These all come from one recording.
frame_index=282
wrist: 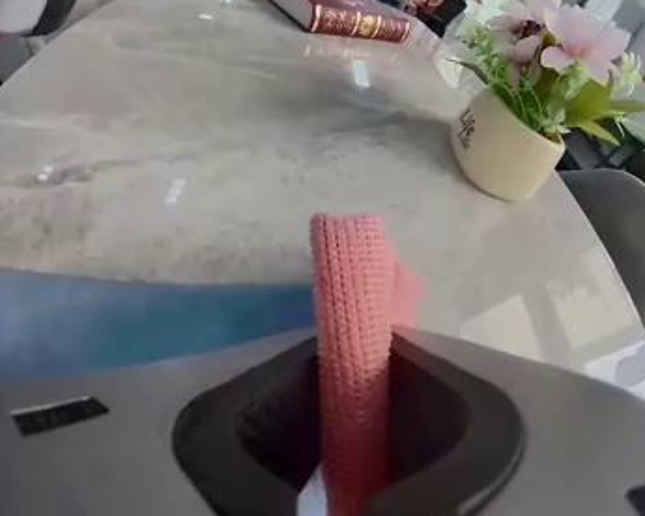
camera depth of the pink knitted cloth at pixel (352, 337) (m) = 0.08
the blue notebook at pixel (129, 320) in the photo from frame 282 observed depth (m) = 0.12
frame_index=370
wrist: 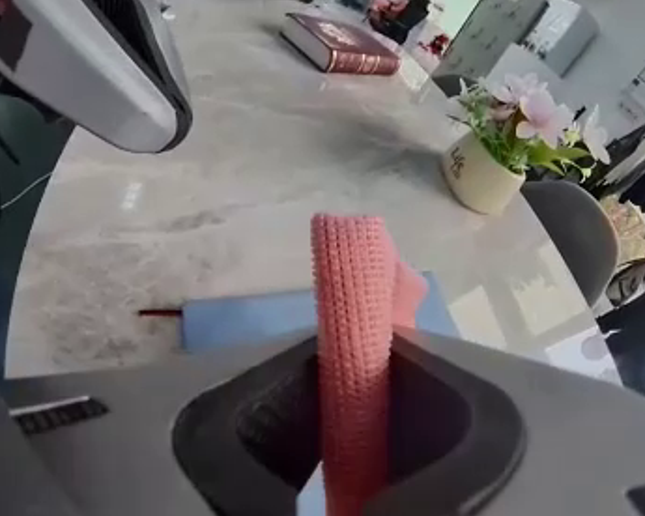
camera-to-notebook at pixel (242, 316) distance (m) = 0.19
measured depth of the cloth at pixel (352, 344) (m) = 0.08
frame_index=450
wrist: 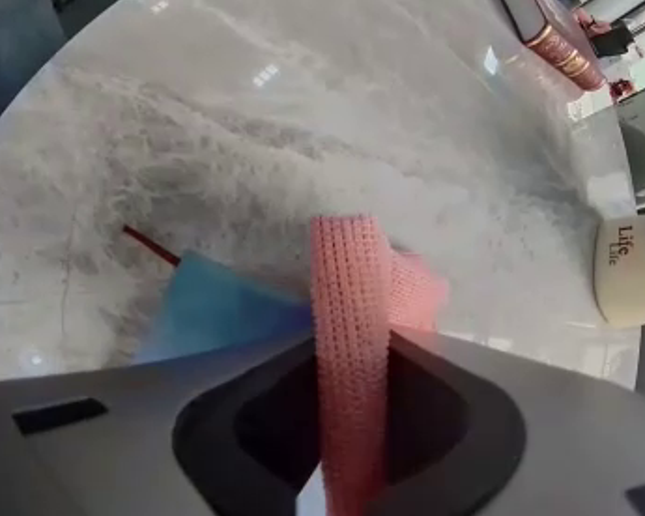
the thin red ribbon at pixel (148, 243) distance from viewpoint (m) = 0.11
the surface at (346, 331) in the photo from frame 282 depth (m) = 0.08
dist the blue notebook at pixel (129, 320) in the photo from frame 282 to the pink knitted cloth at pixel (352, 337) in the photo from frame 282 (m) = 0.10
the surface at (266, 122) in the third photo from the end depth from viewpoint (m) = 0.21
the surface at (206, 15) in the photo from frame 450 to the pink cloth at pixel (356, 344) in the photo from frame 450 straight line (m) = 0.18
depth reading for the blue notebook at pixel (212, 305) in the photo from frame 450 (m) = 0.11
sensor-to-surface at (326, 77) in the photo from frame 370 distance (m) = 0.42
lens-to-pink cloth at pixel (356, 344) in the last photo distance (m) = 0.08
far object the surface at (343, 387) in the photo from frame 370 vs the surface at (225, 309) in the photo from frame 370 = surface at (225, 309) in the photo from frame 370
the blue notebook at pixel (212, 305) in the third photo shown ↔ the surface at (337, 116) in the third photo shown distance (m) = 0.11
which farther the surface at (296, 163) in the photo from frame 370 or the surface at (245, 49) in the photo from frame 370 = surface at (245, 49) in the photo from frame 370
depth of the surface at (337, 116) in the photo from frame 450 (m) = 0.14
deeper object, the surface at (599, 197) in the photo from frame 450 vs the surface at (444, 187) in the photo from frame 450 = surface at (599, 197) in the photo from frame 450
